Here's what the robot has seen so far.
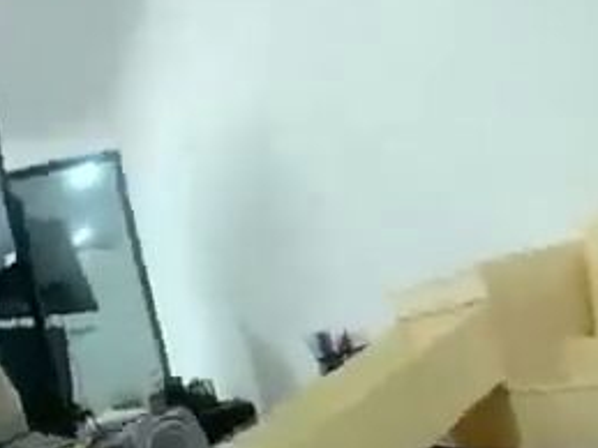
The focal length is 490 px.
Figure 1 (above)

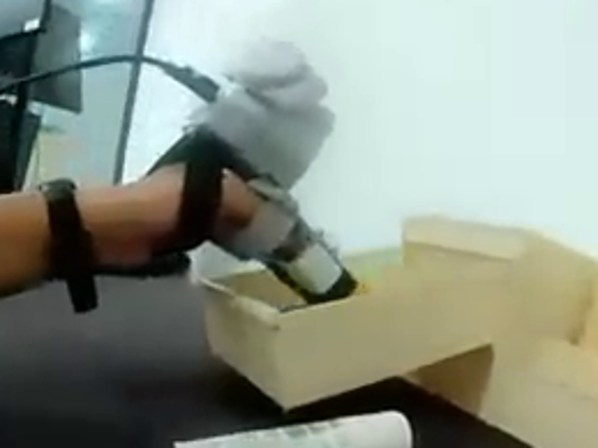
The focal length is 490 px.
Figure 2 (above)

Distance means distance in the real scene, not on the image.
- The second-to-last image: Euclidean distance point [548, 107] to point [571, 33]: 0.09 m
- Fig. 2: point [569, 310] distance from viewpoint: 0.38 m
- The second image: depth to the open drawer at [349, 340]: 0.27 m
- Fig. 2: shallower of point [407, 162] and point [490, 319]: point [490, 319]
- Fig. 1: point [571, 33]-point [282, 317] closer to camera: point [571, 33]
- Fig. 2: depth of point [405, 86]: 0.79 m
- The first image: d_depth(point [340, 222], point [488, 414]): 0.56 m
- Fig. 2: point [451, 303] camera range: 0.31 m
